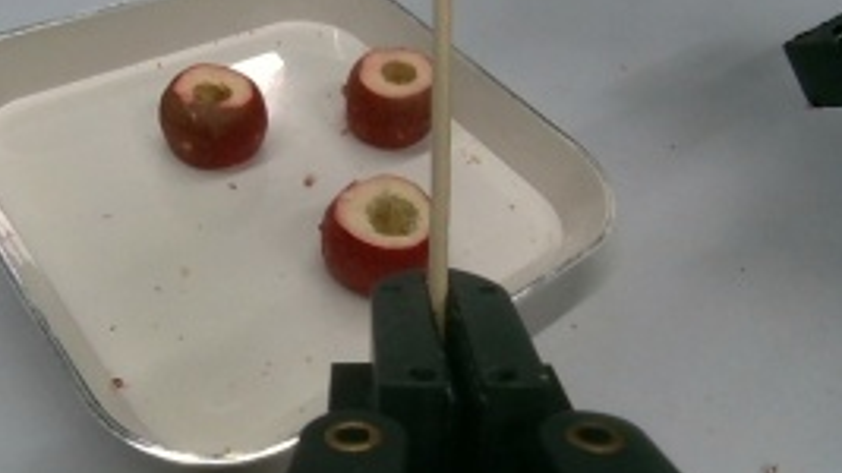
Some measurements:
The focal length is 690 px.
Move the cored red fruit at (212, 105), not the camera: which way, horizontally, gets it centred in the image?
Right.
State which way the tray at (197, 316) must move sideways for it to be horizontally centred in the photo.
Right.
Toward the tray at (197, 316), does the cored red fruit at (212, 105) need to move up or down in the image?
Down.
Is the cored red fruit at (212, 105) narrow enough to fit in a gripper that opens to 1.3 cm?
No.
